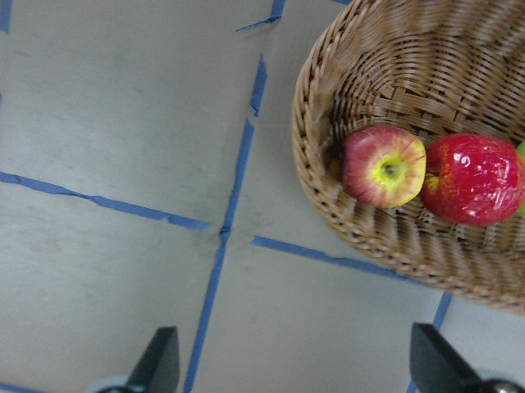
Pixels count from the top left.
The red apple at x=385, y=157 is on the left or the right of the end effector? Right
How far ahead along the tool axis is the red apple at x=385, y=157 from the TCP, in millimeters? 135 mm
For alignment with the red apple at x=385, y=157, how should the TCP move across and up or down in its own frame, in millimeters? 79 mm right, 76 mm up
